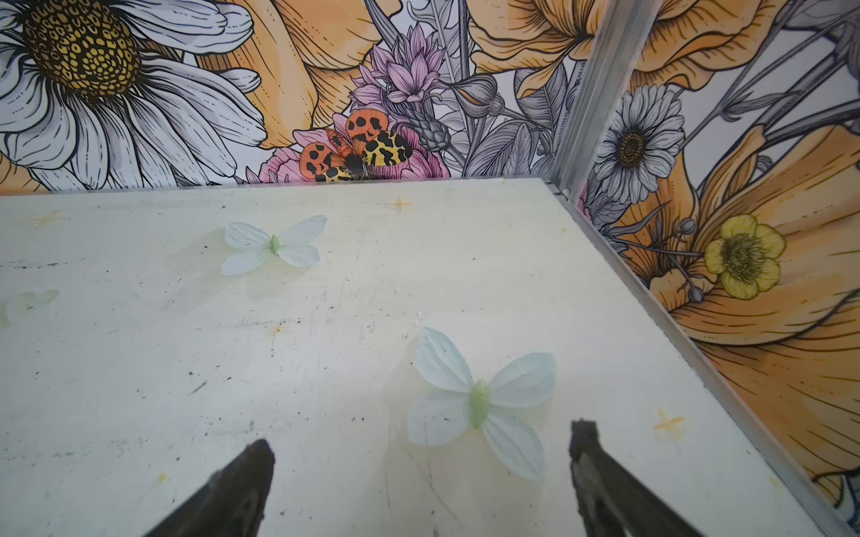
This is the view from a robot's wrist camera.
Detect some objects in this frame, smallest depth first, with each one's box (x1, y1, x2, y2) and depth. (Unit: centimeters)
1. yellow artificial flower: [704, 215, 786, 300], 24.9 cm
2. yellow artificial flower: [467, 0, 787, 97], 28.4 cm
3. yellow artificial flower: [198, 0, 381, 148], 33.1 cm

